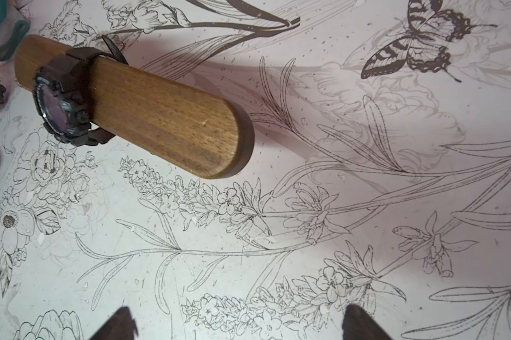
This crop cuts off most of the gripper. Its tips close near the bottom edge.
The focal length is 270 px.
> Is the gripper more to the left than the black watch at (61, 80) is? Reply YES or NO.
NO
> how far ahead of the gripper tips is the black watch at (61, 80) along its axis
About 137 mm
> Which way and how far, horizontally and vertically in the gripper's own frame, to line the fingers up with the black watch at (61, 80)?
127 mm to the left / 53 mm up
